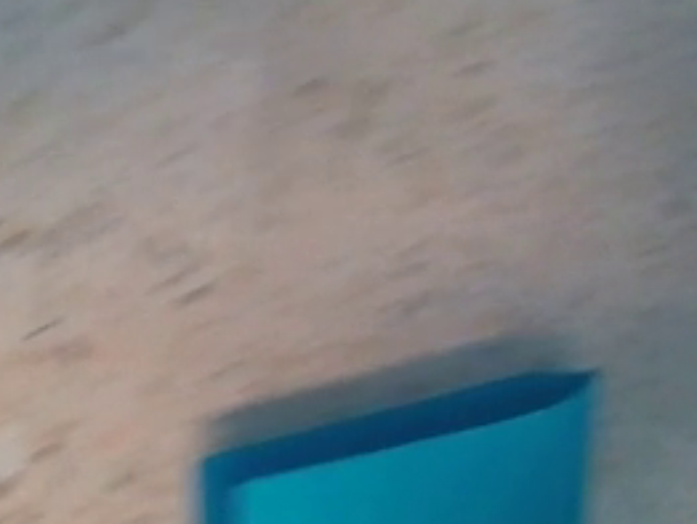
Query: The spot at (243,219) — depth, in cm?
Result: 16.5
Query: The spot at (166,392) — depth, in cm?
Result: 15.9
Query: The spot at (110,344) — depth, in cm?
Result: 15.2
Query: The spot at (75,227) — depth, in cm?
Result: 14.5
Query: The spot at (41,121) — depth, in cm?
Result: 14.0
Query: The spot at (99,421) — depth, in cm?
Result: 15.2
